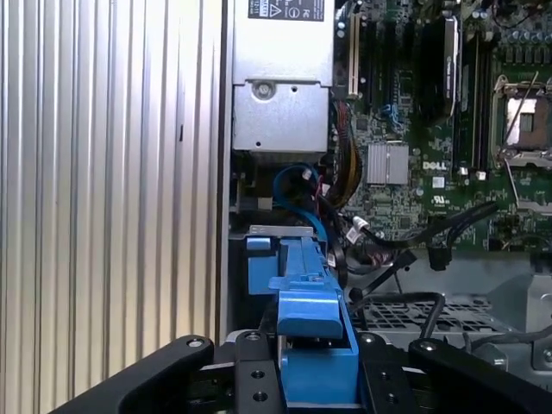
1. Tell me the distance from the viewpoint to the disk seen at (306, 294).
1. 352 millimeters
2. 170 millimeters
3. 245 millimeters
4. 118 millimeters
4
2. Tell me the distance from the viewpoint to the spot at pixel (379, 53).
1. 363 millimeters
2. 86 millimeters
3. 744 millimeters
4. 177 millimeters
1
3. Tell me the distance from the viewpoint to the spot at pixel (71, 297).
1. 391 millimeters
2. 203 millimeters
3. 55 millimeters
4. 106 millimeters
1
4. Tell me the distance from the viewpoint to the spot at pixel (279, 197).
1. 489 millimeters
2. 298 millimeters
2
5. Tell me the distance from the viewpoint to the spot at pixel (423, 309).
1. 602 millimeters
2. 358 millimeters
2
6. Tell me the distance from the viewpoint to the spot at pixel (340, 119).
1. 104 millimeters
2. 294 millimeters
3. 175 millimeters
2
